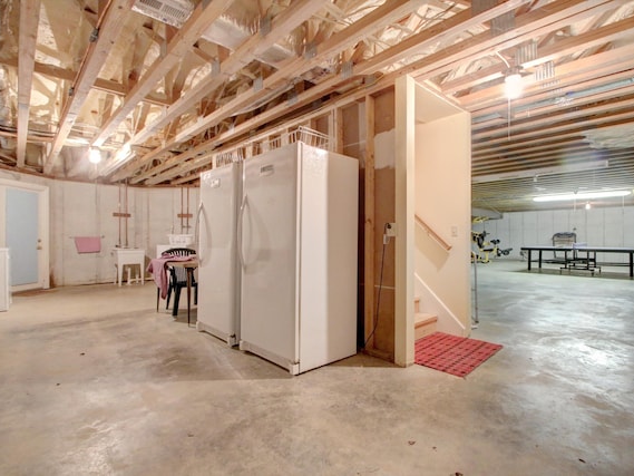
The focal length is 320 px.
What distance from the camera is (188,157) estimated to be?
5833mm

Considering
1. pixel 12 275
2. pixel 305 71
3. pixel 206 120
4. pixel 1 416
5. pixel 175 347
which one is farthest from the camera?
pixel 12 275

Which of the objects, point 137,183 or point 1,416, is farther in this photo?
point 137,183

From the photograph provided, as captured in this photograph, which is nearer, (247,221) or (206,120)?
(247,221)

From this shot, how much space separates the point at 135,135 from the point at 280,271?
11.3 feet

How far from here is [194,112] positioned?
4.59 meters

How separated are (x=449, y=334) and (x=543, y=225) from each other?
12664 millimetres

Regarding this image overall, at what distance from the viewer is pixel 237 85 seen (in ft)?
12.1

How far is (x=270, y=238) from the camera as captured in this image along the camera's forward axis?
292 cm

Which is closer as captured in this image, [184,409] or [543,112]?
[184,409]

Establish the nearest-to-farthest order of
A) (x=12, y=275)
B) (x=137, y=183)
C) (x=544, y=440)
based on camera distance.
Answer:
(x=544, y=440) → (x=12, y=275) → (x=137, y=183)

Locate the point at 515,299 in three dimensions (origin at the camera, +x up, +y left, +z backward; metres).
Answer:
(-1.10, -3.56, -5.65)

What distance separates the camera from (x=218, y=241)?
3.62 meters

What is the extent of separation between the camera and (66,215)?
753 cm

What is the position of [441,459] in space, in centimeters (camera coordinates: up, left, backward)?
(-112, -64, -162)

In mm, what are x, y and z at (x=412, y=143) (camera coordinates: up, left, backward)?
(846, -861, -2855)

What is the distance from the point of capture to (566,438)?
69.5 inches

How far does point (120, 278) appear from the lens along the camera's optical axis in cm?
739

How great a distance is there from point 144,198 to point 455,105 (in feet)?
26.2

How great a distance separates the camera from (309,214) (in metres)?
2.75

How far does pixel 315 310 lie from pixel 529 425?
1643mm

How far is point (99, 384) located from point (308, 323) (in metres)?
1.65

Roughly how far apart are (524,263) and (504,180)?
6.76 m
